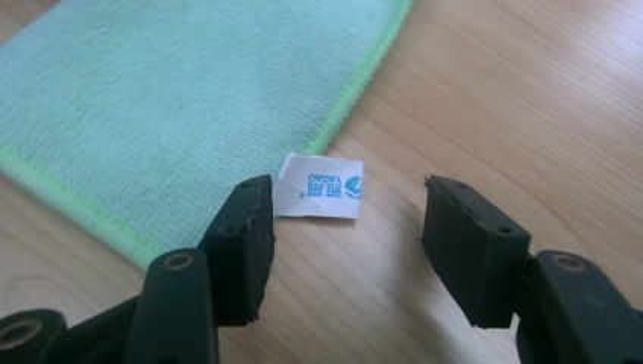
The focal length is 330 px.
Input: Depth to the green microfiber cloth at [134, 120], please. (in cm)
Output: Around 12.4 cm
